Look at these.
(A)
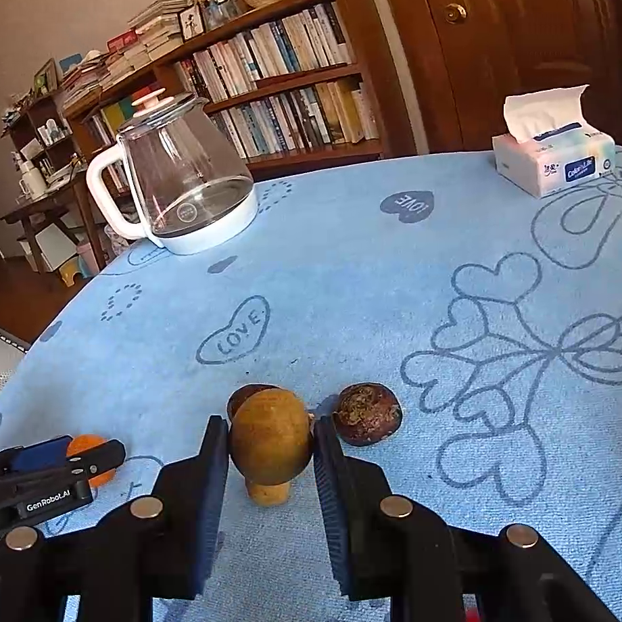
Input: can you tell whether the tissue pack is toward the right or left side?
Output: Right
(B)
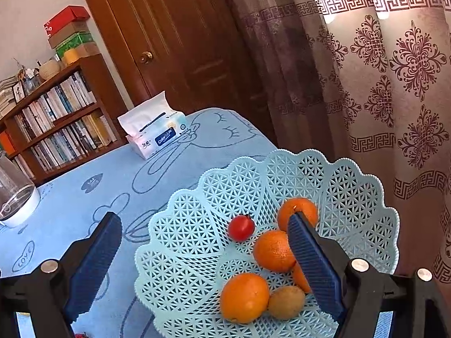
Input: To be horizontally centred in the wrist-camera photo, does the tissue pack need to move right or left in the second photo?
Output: Right
